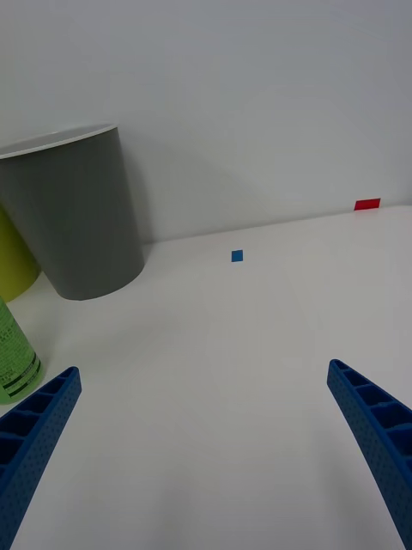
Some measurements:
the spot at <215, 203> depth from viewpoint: 62.7cm
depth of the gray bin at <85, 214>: 46.1cm
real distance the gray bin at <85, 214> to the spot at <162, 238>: 22.4cm
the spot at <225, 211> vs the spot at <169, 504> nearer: the spot at <169, 504>
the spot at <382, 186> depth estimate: 60.2cm
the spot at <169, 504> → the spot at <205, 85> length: 54.4cm
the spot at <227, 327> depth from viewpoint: 41.4cm
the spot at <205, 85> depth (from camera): 52.3cm
